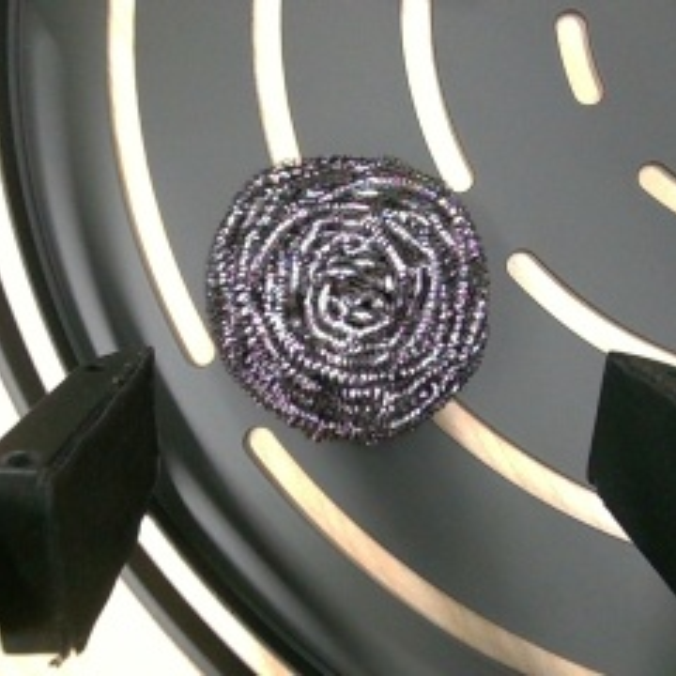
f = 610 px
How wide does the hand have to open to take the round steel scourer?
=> 58 mm
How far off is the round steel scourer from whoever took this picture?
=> 123 mm
